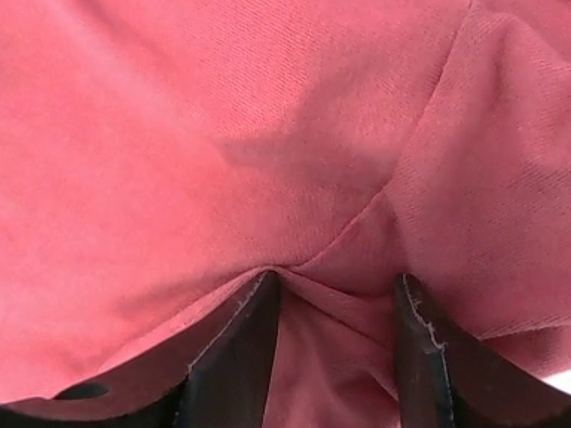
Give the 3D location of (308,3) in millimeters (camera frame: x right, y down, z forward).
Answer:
(5, -48, 132)

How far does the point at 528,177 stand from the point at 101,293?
114mm

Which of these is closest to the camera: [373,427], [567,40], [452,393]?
[452,393]

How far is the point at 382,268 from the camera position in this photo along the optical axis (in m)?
0.14

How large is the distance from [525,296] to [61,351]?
0.417 feet

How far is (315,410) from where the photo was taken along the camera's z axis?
0.15 m

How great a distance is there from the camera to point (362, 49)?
0.13 metres

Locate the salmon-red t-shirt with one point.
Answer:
(255,79)

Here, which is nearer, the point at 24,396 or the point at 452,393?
the point at 452,393

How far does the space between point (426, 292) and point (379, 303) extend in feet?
0.06

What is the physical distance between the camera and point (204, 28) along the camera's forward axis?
0.14 m

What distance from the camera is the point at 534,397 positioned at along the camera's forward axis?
7.1 centimetres

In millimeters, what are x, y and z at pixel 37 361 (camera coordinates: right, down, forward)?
(-70, 42, 175)

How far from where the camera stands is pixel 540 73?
0.12 metres

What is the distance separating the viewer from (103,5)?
14.8cm

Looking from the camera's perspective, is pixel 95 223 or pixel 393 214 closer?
pixel 393 214

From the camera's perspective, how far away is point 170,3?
0.14 m

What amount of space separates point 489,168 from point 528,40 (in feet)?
0.09
